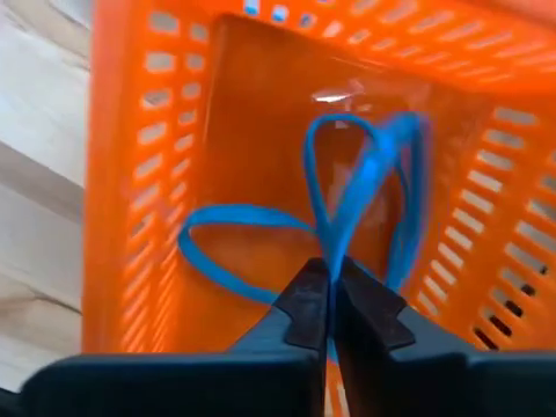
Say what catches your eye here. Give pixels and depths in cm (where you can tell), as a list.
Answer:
- blue rubber band [359, 185]
- orange basket [139, 174]: 7.6 cm

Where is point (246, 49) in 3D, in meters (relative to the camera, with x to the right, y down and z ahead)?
(-0.009, -0.045, 0.107)

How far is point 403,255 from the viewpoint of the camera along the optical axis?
0.134 metres

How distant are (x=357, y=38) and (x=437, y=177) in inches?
2.26

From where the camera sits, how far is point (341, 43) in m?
0.104

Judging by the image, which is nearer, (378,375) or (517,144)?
(378,375)

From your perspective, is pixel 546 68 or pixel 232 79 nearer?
pixel 546 68

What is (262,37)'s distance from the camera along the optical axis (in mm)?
106

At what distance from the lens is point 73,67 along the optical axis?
0.358 ft

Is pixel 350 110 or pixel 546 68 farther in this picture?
pixel 350 110

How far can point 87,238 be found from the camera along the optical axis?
6.8cm

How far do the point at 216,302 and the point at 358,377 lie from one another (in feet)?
0.264

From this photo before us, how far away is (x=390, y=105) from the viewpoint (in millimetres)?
117

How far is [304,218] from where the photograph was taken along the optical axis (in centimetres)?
13.0

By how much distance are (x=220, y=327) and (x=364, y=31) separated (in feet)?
0.375

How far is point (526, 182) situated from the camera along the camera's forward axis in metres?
0.103

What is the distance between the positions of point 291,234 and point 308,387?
0.099m

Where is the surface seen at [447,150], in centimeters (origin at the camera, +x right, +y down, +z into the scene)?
(5.8, -2.0, 12.4)
